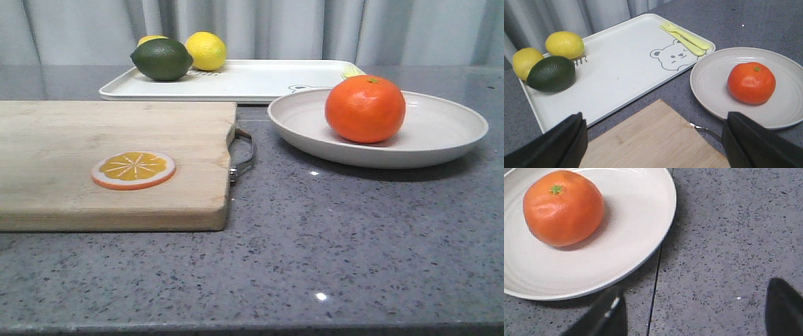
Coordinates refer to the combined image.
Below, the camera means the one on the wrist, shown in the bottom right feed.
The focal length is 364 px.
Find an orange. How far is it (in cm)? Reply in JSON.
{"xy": [563, 207], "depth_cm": 32.8}
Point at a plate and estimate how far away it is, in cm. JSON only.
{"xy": [636, 210], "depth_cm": 37.4}
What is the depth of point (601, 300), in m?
0.101
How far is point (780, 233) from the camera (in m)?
0.341
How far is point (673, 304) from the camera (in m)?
0.300
